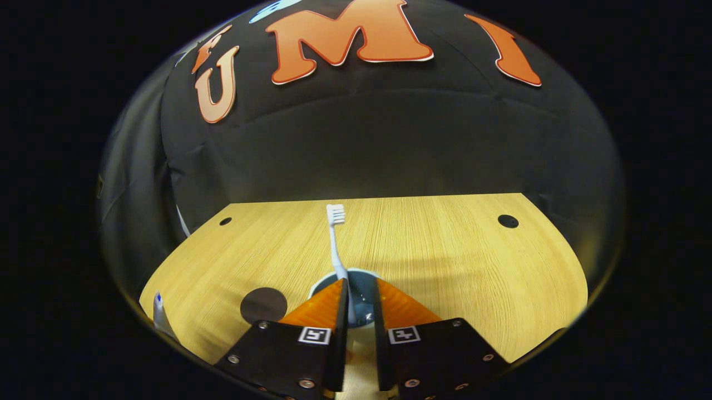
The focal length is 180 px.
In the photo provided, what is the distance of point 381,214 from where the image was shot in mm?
476

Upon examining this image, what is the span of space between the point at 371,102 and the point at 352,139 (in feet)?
0.449

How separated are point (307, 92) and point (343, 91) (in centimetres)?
11.4

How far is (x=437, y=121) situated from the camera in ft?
1.332

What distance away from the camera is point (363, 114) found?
0.447 meters

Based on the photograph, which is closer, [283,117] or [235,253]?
[235,253]

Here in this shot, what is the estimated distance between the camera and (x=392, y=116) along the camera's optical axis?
432 millimetres

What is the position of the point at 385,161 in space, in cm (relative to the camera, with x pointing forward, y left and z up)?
(50.5, -8.2, 14.3)

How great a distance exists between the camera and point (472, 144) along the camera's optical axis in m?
0.411

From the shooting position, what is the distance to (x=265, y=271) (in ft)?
1.043

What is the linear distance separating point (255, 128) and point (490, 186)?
81.6 centimetres

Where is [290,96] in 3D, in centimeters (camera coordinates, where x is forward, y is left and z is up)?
(44.1, 21.2, 39.1)

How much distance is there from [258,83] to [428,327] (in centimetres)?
73.7

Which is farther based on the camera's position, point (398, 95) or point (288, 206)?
point (288, 206)

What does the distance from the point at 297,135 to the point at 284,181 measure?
7.37 inches

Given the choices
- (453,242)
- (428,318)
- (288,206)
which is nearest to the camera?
(428,318)

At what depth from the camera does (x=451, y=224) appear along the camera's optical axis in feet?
1.266

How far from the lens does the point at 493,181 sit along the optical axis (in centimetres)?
44.9

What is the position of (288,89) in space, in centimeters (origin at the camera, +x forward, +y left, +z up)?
(42.7, 22.1, 42.0)

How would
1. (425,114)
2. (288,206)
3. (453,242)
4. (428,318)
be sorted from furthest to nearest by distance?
(288,206)
(425,114)
(453,242)
(428,318)

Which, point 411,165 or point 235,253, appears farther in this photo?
point 411,165

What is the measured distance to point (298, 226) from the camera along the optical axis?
18.48 inches

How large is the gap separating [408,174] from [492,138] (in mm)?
304
